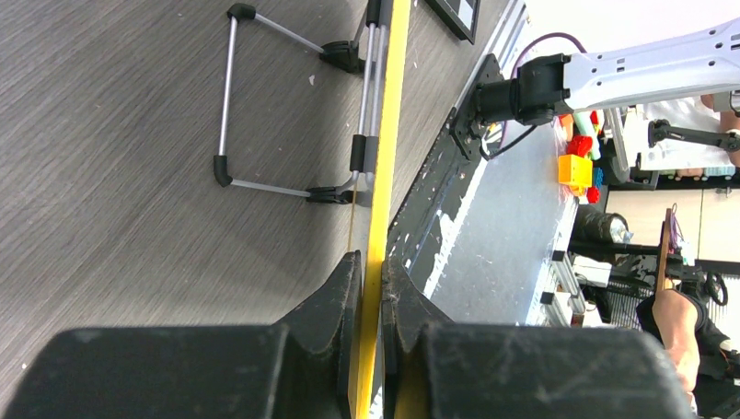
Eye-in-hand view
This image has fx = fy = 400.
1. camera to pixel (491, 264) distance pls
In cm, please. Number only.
69.3
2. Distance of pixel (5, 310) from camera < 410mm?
Yes.
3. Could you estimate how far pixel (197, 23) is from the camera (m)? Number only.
0.317
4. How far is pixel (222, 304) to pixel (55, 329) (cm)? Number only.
11.2
